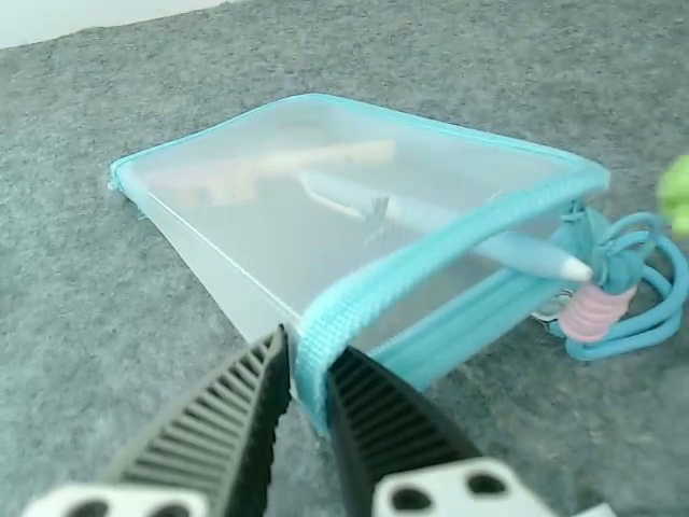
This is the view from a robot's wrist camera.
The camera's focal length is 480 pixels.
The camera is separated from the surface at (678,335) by 19.8 centimeters.
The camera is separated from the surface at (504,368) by 20.0 centimeters.
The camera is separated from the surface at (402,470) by 8.0 centimeters.
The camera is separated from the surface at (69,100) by 32.8 centimeters.
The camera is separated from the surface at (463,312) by 14.2 centimeters.
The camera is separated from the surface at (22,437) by 20.0 centimeters.
